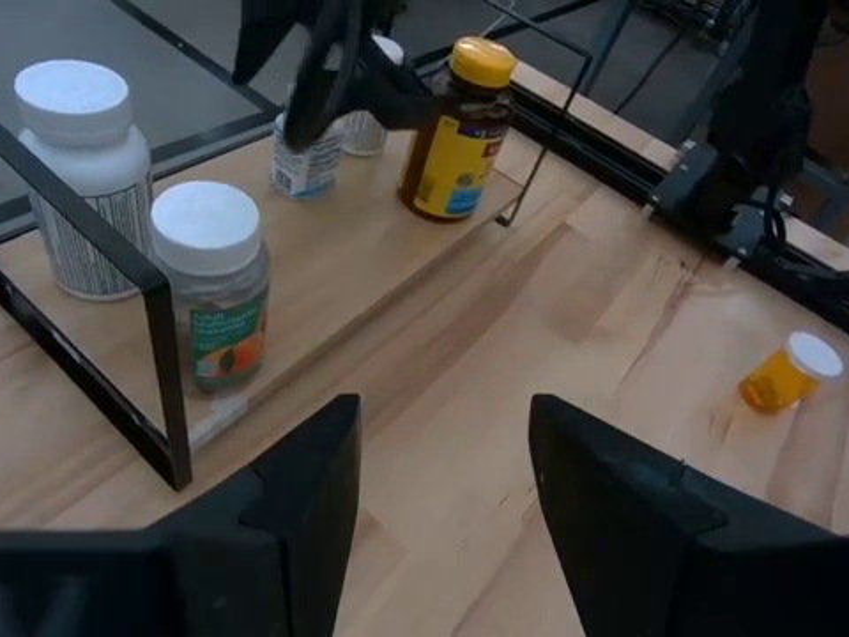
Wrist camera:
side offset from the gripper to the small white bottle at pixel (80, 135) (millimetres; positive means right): -169
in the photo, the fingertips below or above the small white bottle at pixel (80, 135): below
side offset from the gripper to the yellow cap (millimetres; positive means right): 50
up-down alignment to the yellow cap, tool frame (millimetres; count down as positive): -93
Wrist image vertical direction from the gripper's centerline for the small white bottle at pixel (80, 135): up
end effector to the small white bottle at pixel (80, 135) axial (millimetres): 200
